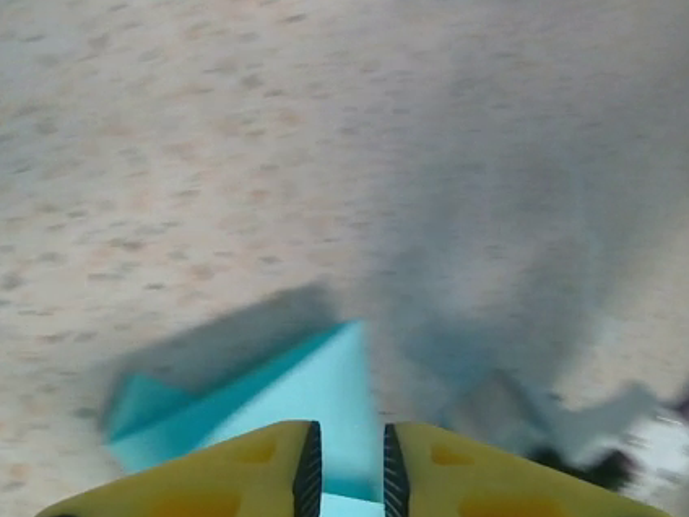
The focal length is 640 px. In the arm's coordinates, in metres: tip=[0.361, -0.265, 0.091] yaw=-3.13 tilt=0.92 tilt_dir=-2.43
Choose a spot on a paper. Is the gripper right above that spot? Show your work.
Paper: pixel (312, 391)
Going straight down, the gripper lands at: (112, 375)
Gap right in the image: about 0.060 m
Gap up in the image: about -0.011 m
Image right, in the arm's axes = (cos(yaw), sin(yaw)) = (cos(-3.13), sin(-3.13)) = (-1.000, -0.012)
Image up, in the arm's axes = (-sin(yaw), cos(yaw)) = (0.012, -1.000)
Move = gap right * image right + gap up * image up = 0.060 * (-1.000, -0.012) + (-0.011) * (0.012, -1.000) = (-0.060, 0.010) m
Goal = tip + move = (0.361, -0.265) + (-0.060, 0.010) = (0.301, -0.255) m
Length of the move = sqrt((-0.060)^2 + 0.010^2) = 0.061 m
Lined up (within 0.02 m)? 0.061 >= 0.02, so no
